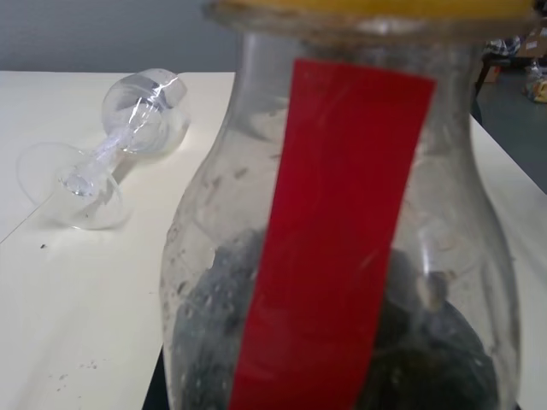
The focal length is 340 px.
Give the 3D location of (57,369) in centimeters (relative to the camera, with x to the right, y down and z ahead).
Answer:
(-11.0, 8.4, 17.2)

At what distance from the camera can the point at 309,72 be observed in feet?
0.318

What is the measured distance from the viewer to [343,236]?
90 mm

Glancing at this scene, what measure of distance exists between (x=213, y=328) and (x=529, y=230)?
0.283 meters

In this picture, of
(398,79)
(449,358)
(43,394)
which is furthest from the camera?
(43,394)

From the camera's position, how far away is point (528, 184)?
1.029 ft

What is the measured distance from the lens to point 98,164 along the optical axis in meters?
0.268

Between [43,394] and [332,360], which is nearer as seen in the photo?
[332,360]

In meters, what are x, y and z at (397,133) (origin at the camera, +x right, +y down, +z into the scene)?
(0.037, -0.022, 0.100)

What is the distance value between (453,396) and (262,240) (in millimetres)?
57

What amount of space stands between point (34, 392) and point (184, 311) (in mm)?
134

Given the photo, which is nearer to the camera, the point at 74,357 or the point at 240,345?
the point at 240,345

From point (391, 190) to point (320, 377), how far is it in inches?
2.19

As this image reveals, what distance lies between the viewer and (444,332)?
3.69 inches

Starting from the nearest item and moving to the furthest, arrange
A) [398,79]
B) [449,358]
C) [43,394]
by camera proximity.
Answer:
1. [449,358]
2. [398,79]
3. [43,394]

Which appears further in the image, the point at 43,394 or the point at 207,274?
the point at 43,394

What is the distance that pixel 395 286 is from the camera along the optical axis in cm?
10.5

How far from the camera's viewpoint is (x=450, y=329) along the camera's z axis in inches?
3.89

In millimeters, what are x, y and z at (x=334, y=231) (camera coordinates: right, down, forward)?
(17, 6, 91)

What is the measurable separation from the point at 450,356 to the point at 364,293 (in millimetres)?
23

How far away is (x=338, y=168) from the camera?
0.310 feet

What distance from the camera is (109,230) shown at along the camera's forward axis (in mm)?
256

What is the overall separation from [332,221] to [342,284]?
17 mm
